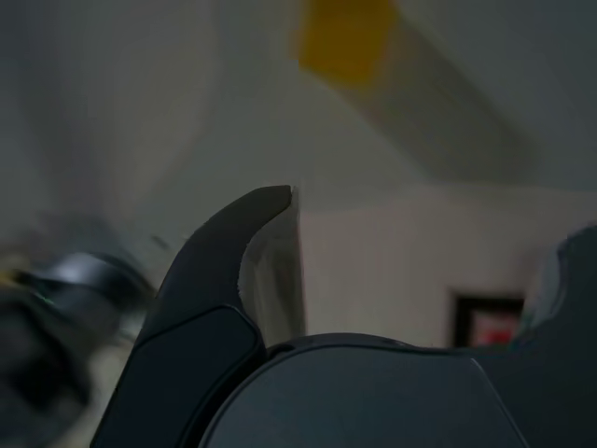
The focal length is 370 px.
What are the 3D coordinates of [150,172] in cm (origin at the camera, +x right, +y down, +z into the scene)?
(-11.5, -4.2, 28.8)

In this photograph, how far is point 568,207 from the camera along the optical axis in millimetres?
215

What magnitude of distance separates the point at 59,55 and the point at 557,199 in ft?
1.165

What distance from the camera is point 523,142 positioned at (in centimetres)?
20.8

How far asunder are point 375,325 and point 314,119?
16.3 cm

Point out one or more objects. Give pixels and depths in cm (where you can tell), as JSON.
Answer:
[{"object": "yellow cube", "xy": [343, 38], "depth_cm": 21.3}, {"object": "red cube", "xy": [500, 336]}]

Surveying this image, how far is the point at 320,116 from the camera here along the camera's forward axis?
9.25 inches

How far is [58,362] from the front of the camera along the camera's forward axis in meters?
0.282

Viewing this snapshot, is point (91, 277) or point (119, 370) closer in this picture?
point (91, 277)

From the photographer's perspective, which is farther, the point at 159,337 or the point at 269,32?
the point at 269,32

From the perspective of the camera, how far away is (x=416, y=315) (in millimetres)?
271

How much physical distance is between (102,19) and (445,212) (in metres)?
0.267

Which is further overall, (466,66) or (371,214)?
(371,214)

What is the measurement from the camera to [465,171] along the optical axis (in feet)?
0.733

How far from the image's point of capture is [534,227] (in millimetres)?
224

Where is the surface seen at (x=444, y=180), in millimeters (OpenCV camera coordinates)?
(94, -28, 229)

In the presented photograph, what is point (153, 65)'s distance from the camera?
0.828 ft

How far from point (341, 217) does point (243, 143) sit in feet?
0.283
